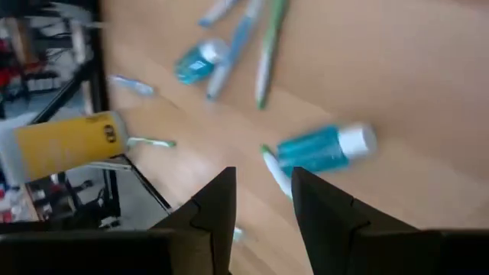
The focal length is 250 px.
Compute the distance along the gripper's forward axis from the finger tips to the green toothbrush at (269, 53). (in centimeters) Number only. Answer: 15.6
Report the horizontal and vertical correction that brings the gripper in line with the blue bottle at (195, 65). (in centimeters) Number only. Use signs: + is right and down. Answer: (-6.8, -3.0)
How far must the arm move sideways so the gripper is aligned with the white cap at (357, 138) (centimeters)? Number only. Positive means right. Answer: +7.6
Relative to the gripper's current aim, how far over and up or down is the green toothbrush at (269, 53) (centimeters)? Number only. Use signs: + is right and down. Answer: (+1.4, -4.6)
